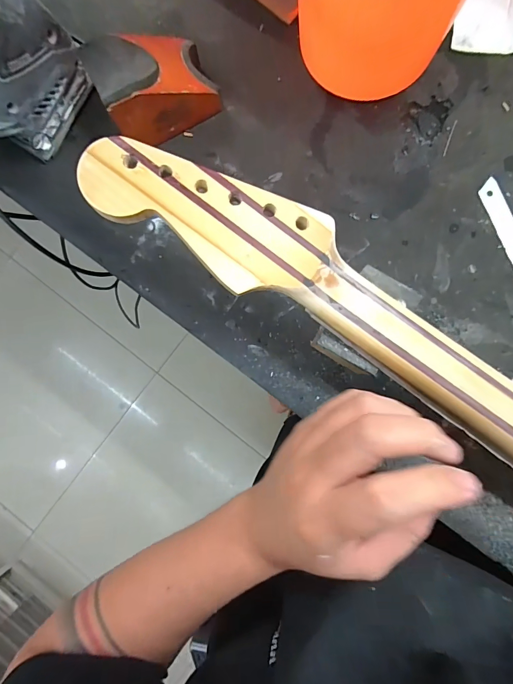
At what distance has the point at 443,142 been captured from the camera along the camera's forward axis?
33.3cm

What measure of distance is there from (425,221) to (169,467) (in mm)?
1267

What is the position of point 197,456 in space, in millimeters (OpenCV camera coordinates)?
(-227, 439, 1370)

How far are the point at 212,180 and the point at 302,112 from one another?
0.170 m

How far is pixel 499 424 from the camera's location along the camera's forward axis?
0.825 feet

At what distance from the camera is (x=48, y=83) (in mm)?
311

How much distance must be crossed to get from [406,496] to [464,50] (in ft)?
1.345

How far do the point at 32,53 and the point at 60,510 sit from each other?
1.231 m

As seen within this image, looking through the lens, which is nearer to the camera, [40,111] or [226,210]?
[226,210]

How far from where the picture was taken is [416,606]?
0.269 meters

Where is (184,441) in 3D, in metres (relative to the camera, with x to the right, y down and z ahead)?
(-0.273, 0.377, 1.353)

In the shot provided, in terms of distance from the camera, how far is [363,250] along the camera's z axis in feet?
1.080

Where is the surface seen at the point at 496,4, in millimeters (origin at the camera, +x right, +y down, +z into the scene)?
(222, -312, 331)

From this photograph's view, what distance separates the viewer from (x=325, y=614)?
9.62 inches

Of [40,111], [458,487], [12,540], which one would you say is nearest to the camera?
[458,487]

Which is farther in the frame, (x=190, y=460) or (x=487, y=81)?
(x=190, y=460)

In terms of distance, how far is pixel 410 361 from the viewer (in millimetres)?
253

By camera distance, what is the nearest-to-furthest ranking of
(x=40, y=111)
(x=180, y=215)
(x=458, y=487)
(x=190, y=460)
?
(x=458, y=487) < (x=180, y=215) < (x=40, y=111) < (x=190, y=460)

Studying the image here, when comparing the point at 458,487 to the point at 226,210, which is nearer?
the point at 458,487

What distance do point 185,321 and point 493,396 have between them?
256mm

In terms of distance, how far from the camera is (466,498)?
6.61 inches

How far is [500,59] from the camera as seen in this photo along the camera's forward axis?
1.099 feet

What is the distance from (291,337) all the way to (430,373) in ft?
0.398
